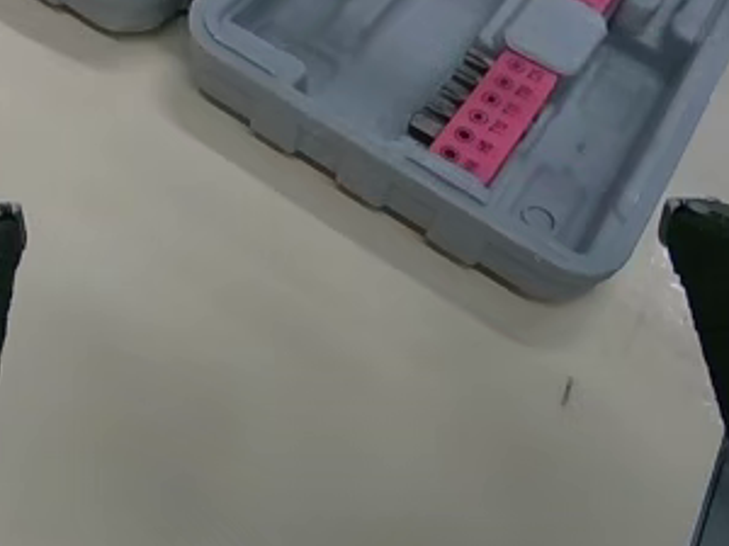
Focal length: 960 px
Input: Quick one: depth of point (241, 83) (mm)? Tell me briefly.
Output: It's roughly 224 millimetres from the lens.
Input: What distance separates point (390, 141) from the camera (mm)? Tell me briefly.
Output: Depth: 219 millimetres.
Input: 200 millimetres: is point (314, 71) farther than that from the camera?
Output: Yes
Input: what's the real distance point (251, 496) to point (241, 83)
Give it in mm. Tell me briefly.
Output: Just about 95 millimetres.
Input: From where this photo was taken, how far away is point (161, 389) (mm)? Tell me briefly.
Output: Estimated at 197 millimetres.
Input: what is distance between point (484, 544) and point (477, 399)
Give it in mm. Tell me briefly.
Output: That's roughly 30 millimetres.
